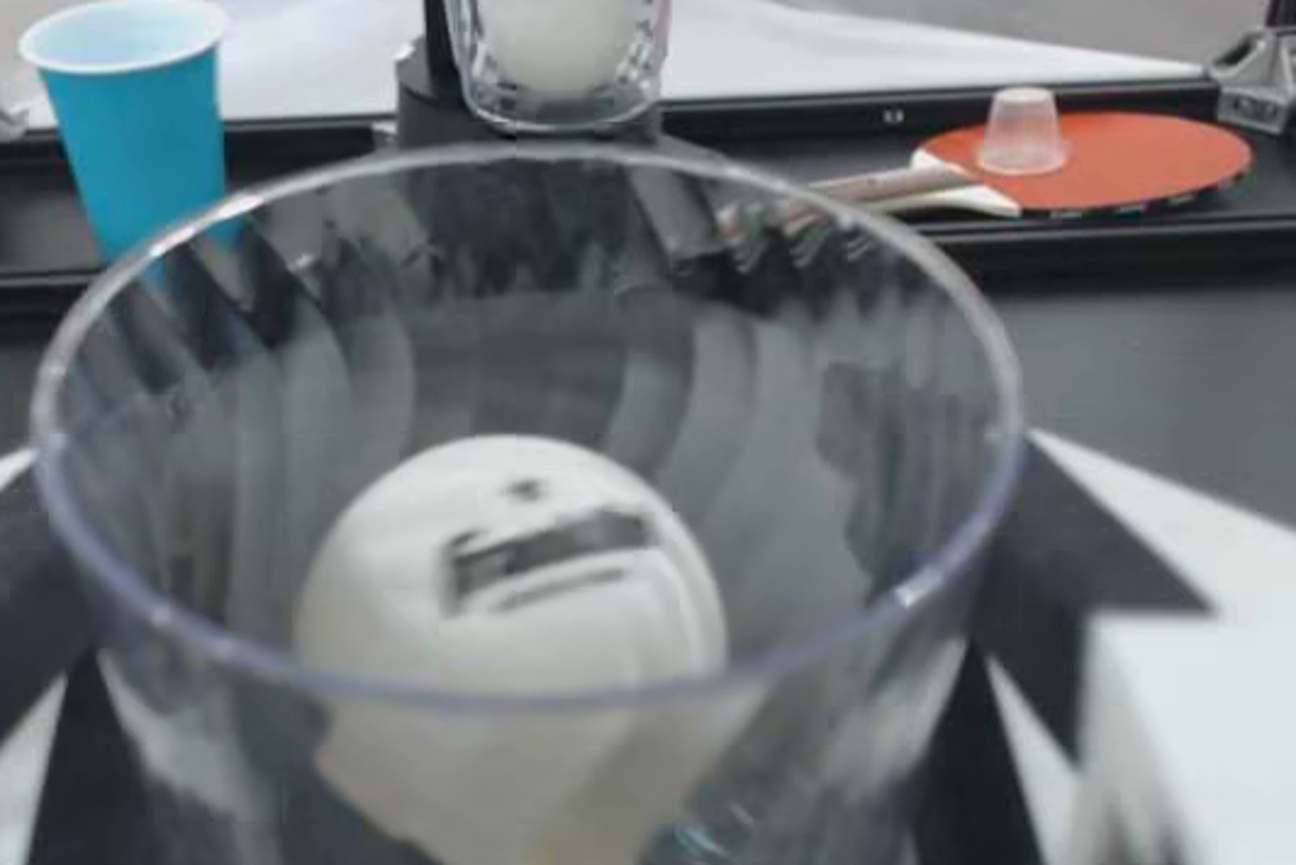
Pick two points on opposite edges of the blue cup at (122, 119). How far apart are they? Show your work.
True size ≈ 7.7 cm
Edges: (63, 144), (214, 82)
Size in pixels = √((214 - 63)² + (144 - 82)²) = 163 px
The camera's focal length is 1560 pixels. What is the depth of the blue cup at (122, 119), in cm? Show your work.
Distance = focal length × true size / size in pixels = 1560 × 7.7 / 163 = 73.7 cm
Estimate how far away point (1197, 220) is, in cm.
74.2
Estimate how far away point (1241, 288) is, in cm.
71.1
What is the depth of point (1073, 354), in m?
0.66
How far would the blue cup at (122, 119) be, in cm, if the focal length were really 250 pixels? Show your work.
Distance = focal length × true size / size in pixels = 250 × 7.7 / 163 = 11.8 cm
